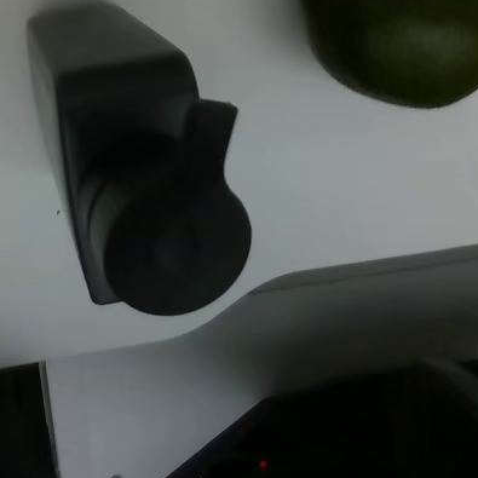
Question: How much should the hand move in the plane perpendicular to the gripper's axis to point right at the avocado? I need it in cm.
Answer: right 8.6 cm; up 3.4 cm

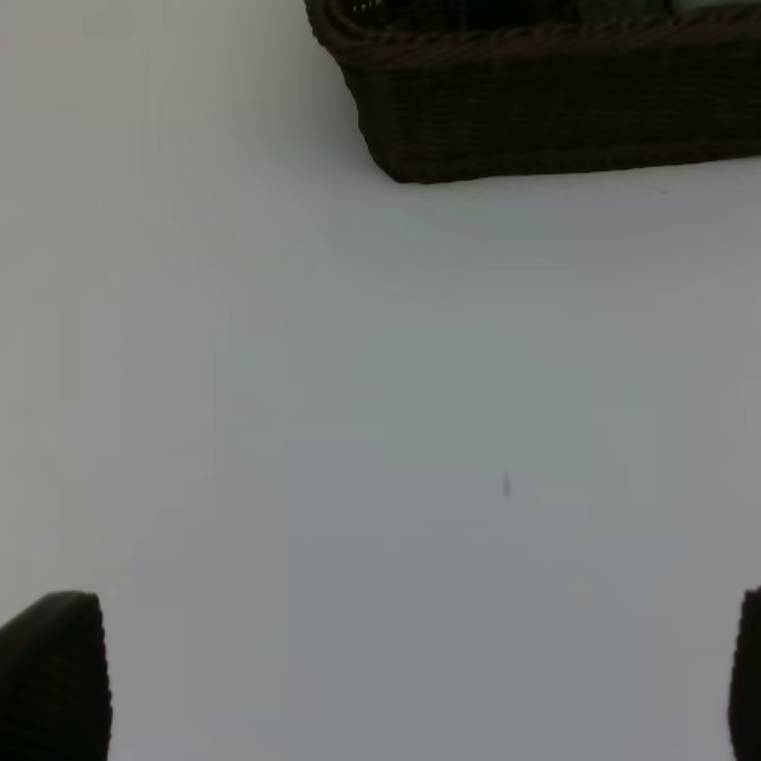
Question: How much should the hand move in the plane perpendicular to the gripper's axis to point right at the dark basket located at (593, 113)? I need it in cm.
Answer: right 9.8 cm; up 1.2 cm

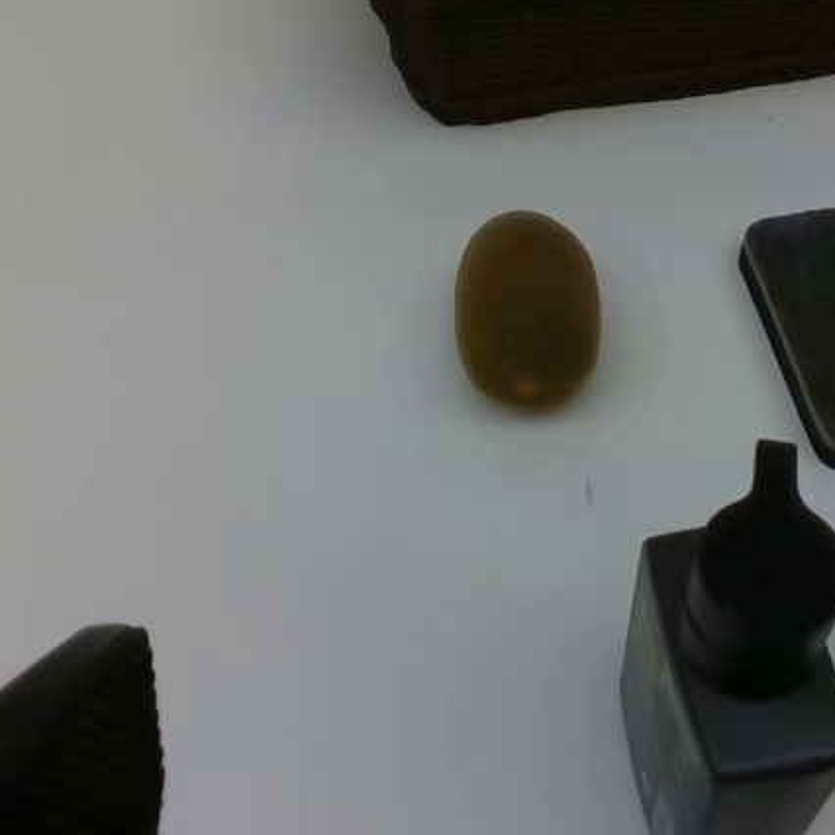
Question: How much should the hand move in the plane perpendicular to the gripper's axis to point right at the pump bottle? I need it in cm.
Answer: right 5.0 cm; down 9.0 cm

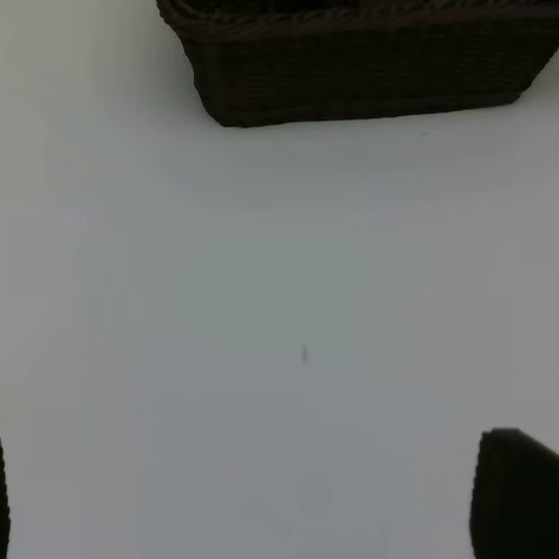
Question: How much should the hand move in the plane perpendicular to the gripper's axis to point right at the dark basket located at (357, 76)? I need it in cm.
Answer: right 9.0 cm; up 1.2 cm

